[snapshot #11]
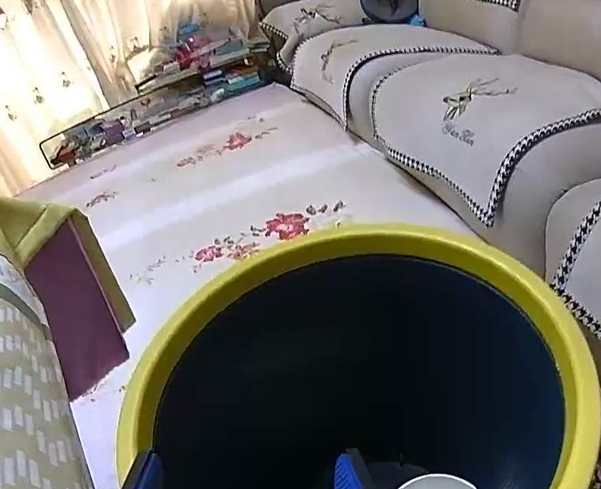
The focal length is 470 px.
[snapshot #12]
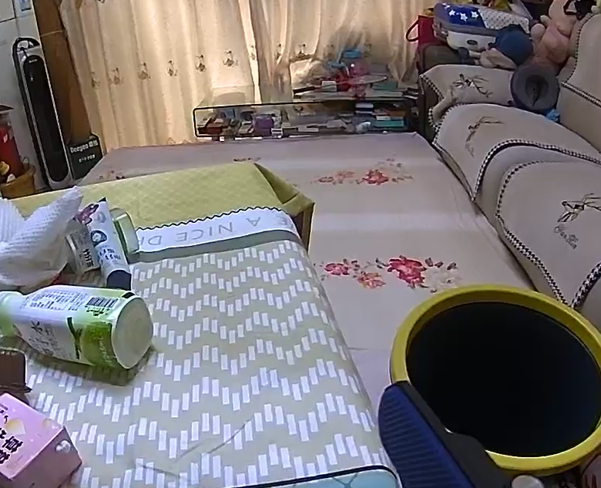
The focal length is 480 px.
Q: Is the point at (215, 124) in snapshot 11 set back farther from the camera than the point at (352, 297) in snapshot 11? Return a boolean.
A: True
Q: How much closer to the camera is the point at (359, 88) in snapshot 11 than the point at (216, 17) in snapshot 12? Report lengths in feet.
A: 4.5
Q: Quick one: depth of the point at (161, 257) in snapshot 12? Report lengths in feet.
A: 1.6
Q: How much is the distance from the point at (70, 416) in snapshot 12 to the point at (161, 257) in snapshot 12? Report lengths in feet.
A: 0.7
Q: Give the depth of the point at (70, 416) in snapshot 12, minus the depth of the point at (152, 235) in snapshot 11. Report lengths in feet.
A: -3.5
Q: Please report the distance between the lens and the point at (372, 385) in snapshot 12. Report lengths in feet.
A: 3.3
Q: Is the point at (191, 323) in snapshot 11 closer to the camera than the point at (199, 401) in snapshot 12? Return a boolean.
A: True
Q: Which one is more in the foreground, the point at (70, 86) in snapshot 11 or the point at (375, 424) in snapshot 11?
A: point at (375, 424) in snapshot 11
